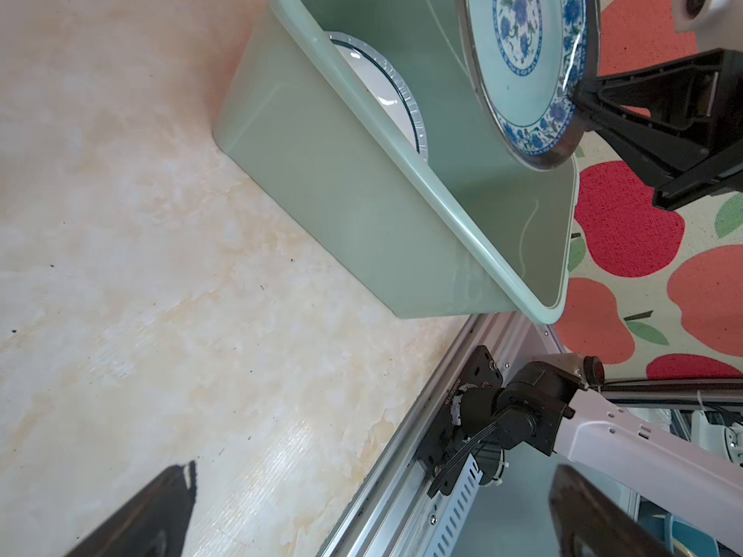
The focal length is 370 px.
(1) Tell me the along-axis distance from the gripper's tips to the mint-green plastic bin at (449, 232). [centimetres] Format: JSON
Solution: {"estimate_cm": 21}
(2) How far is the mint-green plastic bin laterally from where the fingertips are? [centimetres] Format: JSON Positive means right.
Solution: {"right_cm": 6}
